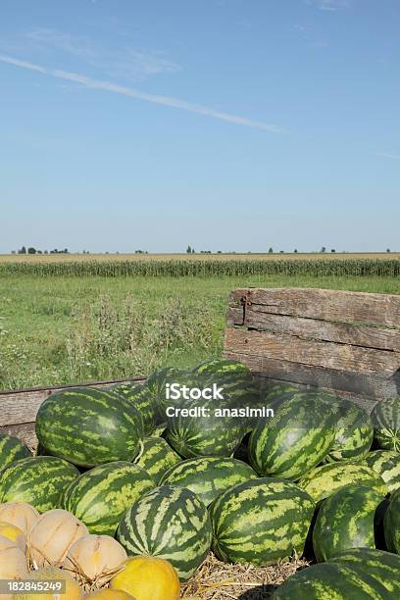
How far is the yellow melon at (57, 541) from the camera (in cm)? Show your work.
Opposite edges: (73, 515), (33, 564)
Real size ~ 30.6 cm
Size in pixels = sqrt((73 - 33)**2 + (564 - 515)**2) = 63 px
Focal length ~ 630 px
Distance from the camera = focal length * real size / size in pixels = 630 * 30.6 / 63 = 306.0 cm
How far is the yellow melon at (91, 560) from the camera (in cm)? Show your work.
Opposite edges: (74, 543), (116, 573)
Real size ~ 23.9 cm
Size in pixels = sqrt((116 - 74)**2 + (573 - 543)**2) = 52 px
Distance from the camera = focal length * real size / size in pixels = 630 * 23.9 / 52 = 289.6 cm
